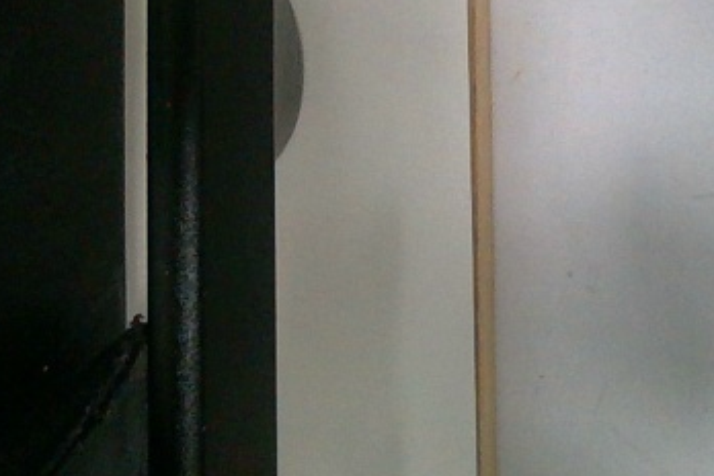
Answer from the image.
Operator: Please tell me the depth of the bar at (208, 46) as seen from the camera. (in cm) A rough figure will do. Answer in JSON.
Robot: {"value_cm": 9}
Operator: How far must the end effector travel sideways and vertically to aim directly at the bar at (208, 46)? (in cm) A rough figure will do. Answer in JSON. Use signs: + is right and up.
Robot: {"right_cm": -3, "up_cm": 3}
